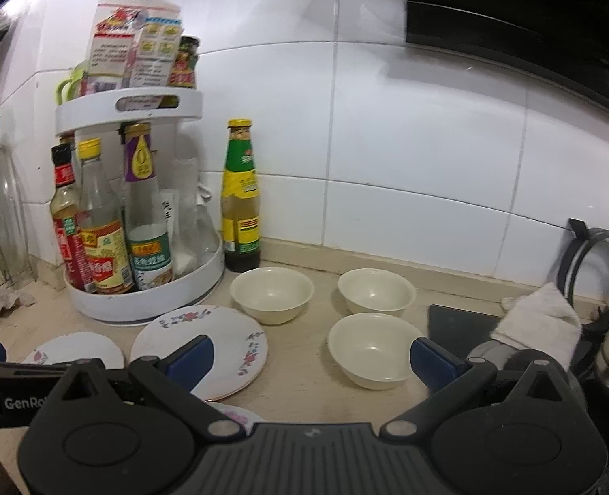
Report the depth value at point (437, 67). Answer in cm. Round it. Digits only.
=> 39
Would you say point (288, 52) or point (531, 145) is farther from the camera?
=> point (288, 52)
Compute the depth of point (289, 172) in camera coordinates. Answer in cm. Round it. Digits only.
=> 53
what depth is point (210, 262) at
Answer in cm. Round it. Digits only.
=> 45
